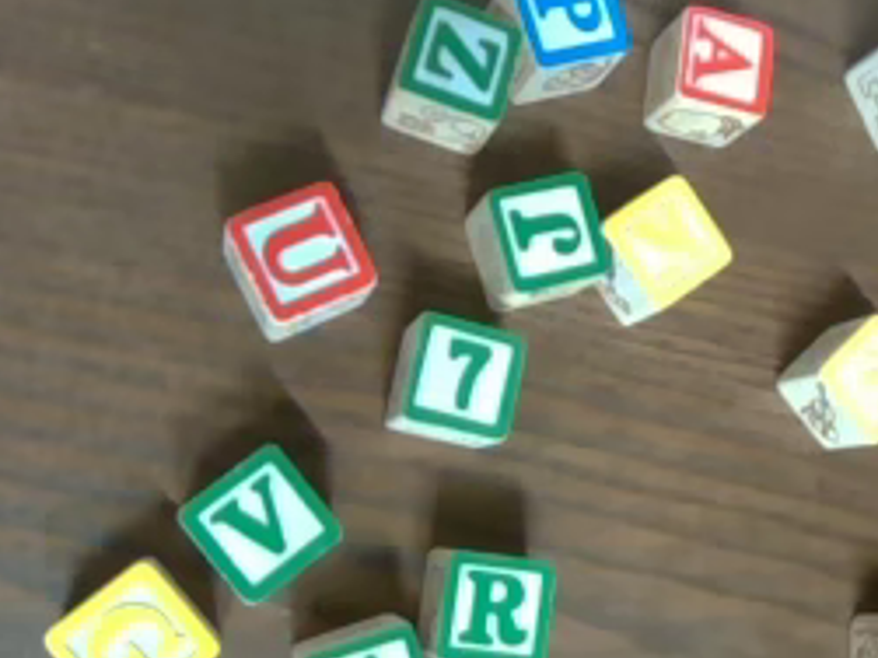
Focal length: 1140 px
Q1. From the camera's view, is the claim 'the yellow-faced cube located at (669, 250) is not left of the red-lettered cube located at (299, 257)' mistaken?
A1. no

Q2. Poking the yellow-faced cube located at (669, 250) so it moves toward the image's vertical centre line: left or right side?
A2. right

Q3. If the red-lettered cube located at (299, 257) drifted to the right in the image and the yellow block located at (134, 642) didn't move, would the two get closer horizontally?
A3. no

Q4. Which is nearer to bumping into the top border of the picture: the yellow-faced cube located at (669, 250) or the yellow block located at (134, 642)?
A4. the yellow-faced cube

